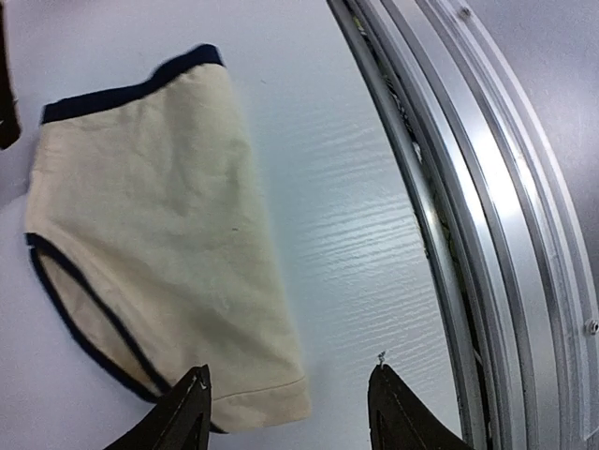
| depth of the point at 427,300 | 16.0 cm |
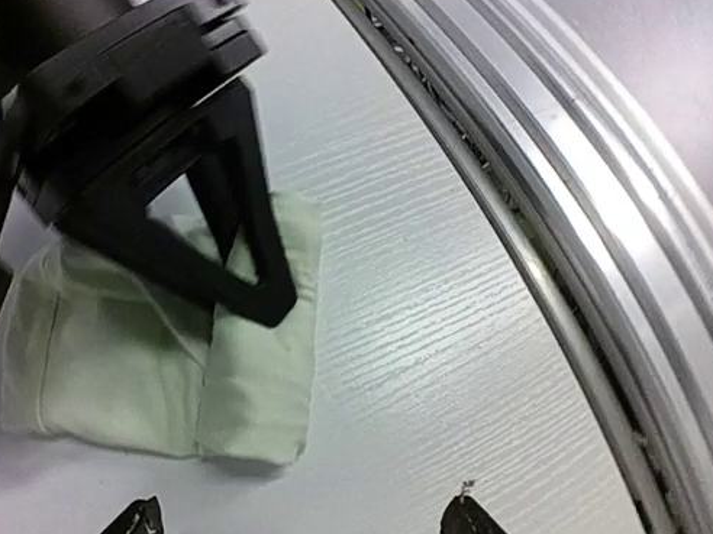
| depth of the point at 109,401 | 17.0 cm |
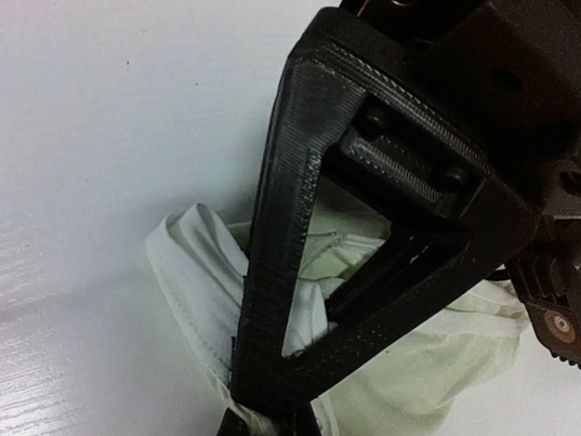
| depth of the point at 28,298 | 7.9 cm |
